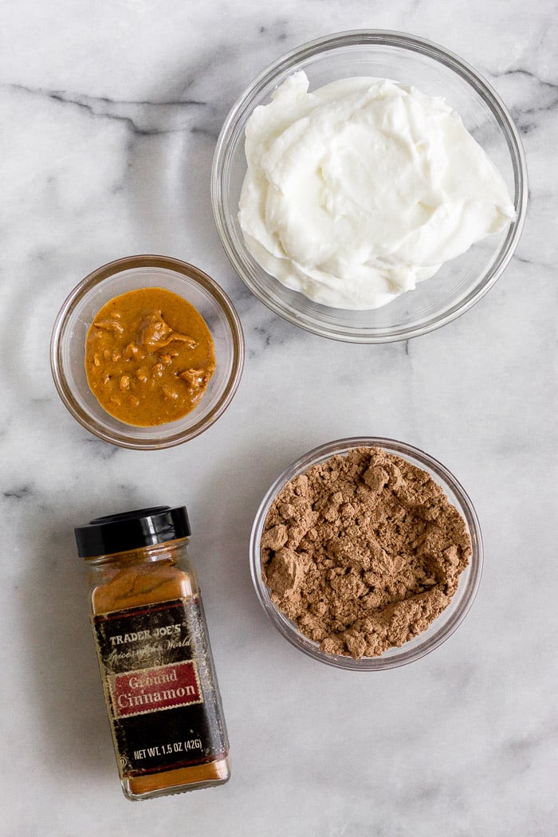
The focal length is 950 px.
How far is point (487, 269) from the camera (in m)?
0.383
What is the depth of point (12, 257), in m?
0.392
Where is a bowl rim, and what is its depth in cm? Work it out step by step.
Pixel: (364, 41)
Opposite edges: (269, 66), (482, 295)
Apparent size = sqrt((482 - 269)**2 + (295 - 66)**2) = 313 px
Actual size ~ 12.4 cm
Depth = focal length * actual size / apparent size = 950 * 12.4 / 313 = 37.6 cm
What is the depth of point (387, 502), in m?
0.372
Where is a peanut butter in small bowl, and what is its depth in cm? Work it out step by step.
Pixel: (149, 356)
Opposite edges: (149, 288), (149, 425)
Apparent size = 425 - 288 = 137 px
Actual size ~ 5.4 cm
Depth = focal length * actual size / apparent size = 950 * 5.4 / 137 = 37.4 cm
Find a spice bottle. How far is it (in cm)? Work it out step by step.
Pixel: (153, 654)
Opposite edges: (128, 513), (178, 791)
Apparent size = sqrt((178 - 128)**2 + (791 - 513)**2) = 282 px
Actual size ~ 10.6 cm
Depth = focal length * actual size / apparent size = 950 * 10.6 / 282 = 35.7 cm
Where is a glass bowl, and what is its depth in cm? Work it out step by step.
Pixel: (427, 80)
Opposite edges: (377, 341), (379, 33)
Apparent size = sqrt((379 - 377)**2 + (341 - 33)**2) = 308 px
Actual size ~ 12.5 cm
Depth = focal length * actual size / apparent size = 950 * 12.5 / 308 = 38.6 cm
